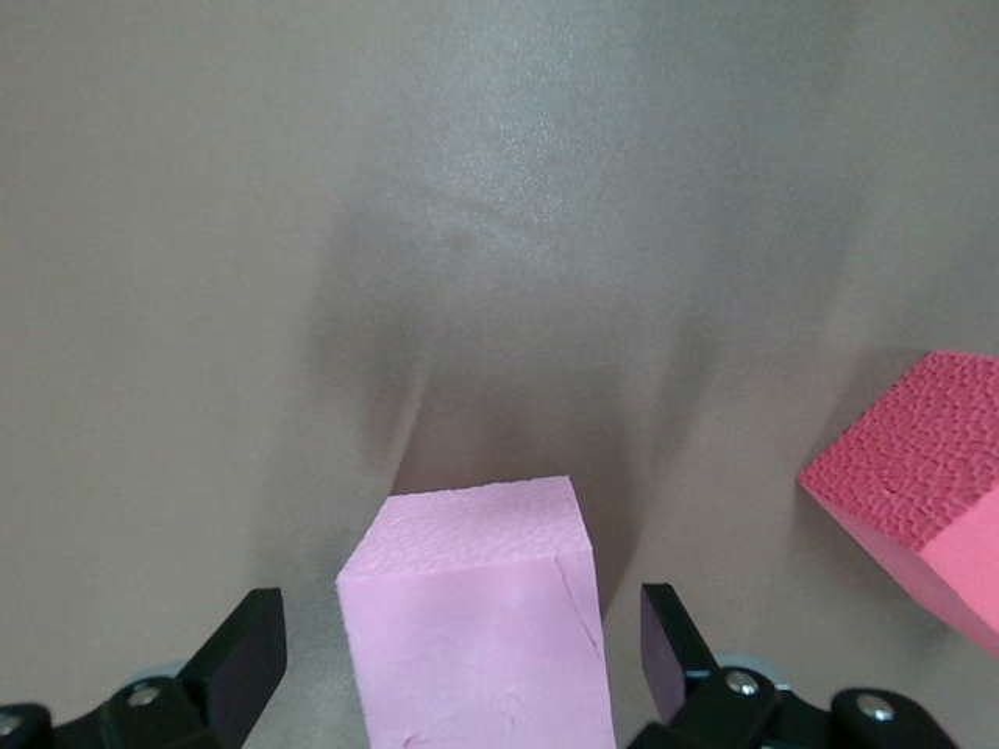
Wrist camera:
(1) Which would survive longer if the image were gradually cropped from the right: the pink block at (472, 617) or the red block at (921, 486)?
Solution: the pink block
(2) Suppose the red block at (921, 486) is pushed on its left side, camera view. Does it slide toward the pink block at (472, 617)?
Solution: no
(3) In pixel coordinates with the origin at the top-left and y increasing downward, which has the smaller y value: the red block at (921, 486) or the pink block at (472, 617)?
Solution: the red block
